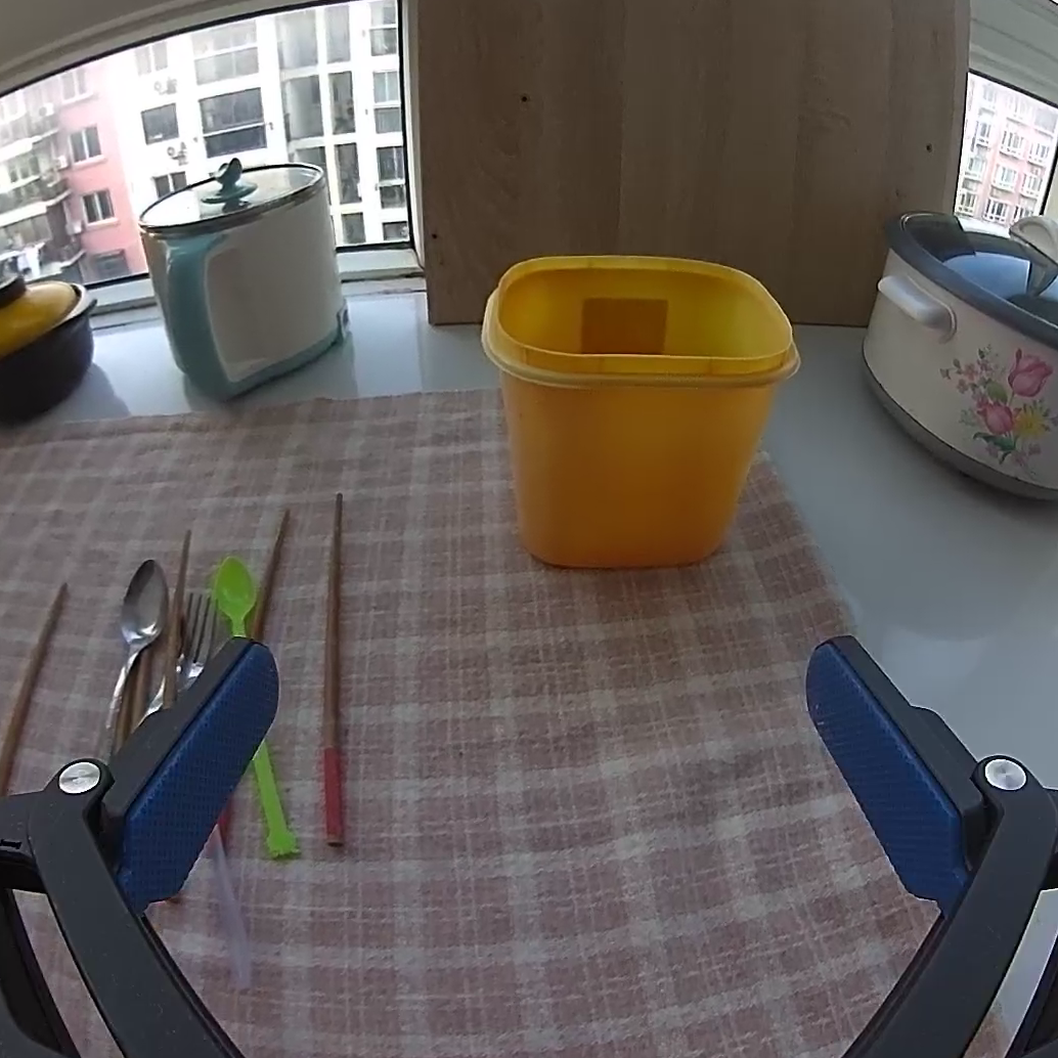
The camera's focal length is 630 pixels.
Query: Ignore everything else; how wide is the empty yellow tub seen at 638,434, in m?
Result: 0.123 m
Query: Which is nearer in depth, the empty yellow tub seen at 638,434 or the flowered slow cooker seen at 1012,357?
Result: The empty yellow tub
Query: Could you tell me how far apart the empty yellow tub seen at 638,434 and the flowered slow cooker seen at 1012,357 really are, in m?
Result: 0.282 m
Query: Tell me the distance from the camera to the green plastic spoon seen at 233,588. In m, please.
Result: 0.317 m
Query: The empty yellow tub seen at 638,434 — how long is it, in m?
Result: 0.174 m
